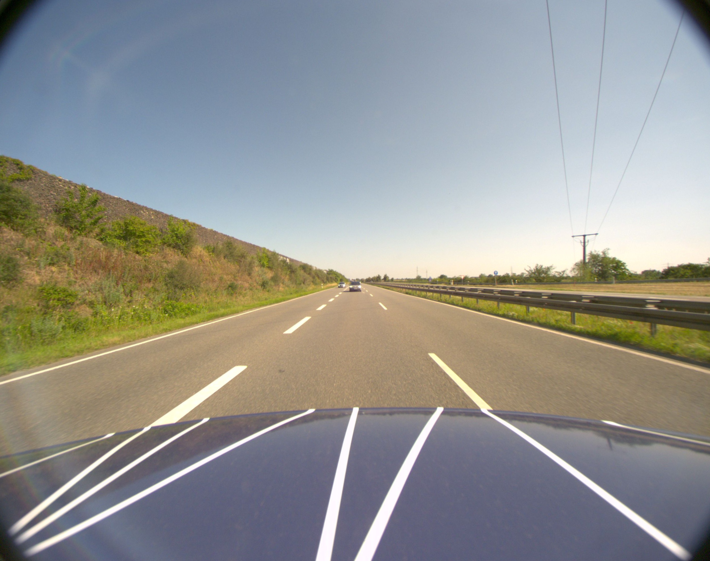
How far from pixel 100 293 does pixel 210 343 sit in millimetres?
7708

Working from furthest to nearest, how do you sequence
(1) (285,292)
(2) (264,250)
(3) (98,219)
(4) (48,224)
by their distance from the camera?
1. (2) (264,250)
2. (1) (285,292)
3. (3) (98,219)
4. (4) (48,224)

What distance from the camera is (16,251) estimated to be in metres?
9.44

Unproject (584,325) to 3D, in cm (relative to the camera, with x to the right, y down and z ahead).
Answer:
(691, 128, 755)

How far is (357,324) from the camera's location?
9449mm

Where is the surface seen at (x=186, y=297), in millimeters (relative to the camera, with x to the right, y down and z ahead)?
(-10455, 906, 15352)

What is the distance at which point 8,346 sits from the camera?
6.76 meters

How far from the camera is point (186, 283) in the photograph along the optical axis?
15625mm

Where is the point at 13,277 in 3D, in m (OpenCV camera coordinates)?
(-11.52, -0.20, 8.38)

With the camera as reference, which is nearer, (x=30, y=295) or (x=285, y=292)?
(x=30, y=295)

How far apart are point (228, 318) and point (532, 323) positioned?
1311cm

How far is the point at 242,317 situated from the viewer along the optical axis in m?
12.4

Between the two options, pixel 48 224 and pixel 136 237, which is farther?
pixel 136 237

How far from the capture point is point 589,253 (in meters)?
54.7

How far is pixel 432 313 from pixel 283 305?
11830 mm

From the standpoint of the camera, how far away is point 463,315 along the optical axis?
10721 millimetres

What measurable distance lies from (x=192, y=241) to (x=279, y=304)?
815 cm

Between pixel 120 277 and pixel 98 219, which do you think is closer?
pixel 120 277

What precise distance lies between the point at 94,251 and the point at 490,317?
17.1 metres

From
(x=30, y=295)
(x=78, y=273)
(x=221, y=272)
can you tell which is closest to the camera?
(x=30, y=295)

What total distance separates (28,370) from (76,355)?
101 cm

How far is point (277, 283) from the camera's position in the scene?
32315 millimetres

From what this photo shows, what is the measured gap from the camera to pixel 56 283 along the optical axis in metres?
9.59
